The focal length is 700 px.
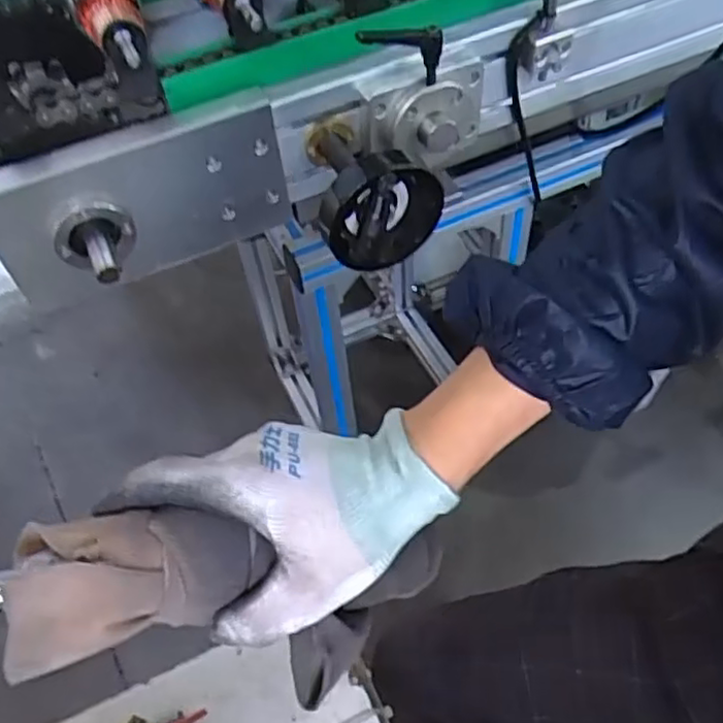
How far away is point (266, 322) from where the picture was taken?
1.225m

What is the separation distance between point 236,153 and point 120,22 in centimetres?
12.1

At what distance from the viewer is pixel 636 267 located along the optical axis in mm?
316

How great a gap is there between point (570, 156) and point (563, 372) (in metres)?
0.531

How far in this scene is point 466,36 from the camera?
0.588 m

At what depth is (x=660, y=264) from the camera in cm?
31.3

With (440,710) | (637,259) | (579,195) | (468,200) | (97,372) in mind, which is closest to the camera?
(637,259)

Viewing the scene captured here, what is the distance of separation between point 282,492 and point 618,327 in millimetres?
174

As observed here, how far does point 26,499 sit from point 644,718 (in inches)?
47.01

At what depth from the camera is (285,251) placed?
736 mm

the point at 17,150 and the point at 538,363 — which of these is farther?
the point at 17,150

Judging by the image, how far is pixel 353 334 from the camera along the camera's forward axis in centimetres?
134.5

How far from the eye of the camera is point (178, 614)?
0.334 meters

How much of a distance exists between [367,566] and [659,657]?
294 mm

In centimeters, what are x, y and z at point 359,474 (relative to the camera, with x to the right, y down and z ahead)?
(-0.1, 5.6, 34.1)

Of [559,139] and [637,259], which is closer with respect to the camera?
[637,259]

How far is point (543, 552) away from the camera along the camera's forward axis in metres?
1.490

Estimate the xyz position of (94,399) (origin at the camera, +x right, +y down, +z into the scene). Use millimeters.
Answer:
(-552, 79, 1443)

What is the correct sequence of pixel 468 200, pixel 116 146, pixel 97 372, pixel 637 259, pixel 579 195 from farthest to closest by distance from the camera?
pixel 97 372 > pixel 579 195 > pixel 468 200 > pixel 116 146 > pixel 637 259

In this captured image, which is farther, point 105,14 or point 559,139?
point 559,139

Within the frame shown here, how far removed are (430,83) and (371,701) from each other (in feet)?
1.580

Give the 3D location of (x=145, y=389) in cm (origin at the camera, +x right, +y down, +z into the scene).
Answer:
(-45.6, 5.9, 147.8)

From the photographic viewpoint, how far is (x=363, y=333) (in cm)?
134.8
